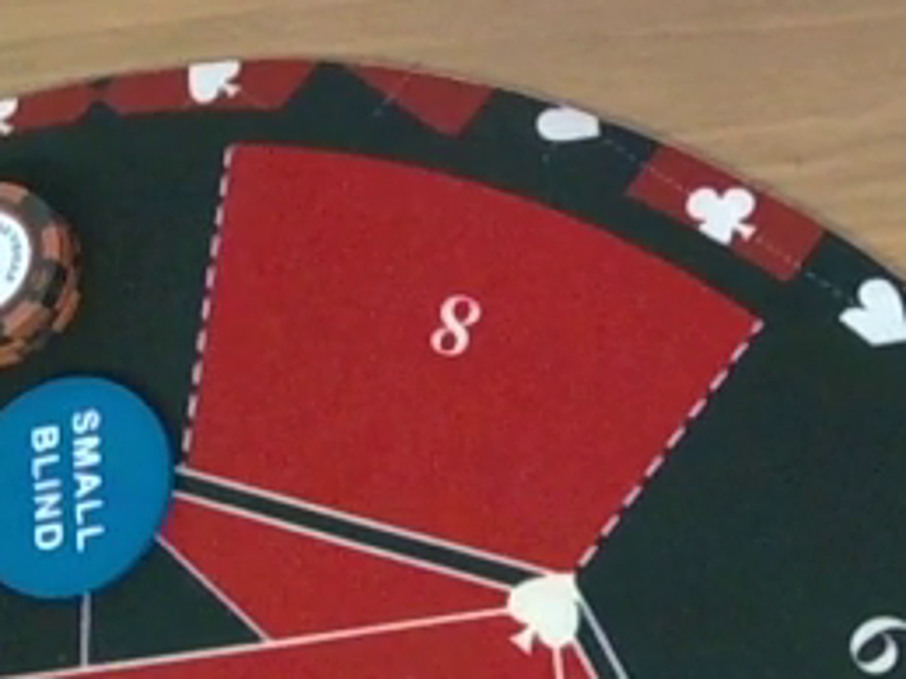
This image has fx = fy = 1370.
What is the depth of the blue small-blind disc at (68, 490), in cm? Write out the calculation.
Actual size ≈ 4.8 cm
Opposite edges: (68, 379), (68, 596)
Size in pixels = 596 − 379 = 217 px
Distance = focal length × actual size ÷ size in pixels = 1370 × 4.8 ÷ 217 = 30.3 cm
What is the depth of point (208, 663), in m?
0.286
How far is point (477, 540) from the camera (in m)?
0.288
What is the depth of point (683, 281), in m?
0.304
